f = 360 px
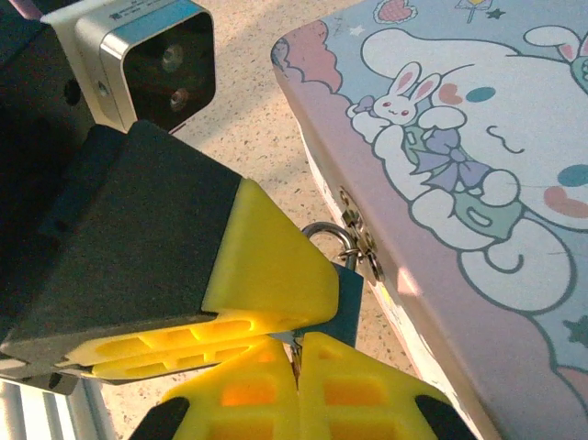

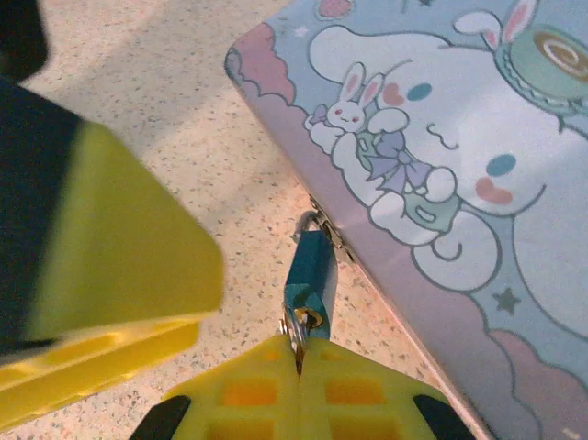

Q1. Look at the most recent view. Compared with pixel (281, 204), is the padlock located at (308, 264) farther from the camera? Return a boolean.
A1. False

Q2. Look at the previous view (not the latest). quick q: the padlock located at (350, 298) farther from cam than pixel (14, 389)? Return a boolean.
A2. False

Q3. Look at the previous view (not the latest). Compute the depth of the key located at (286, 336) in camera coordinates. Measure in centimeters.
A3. 9.0

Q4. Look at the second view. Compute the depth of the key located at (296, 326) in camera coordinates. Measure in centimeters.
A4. 9.0

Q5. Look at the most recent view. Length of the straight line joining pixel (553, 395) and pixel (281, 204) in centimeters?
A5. 14.5

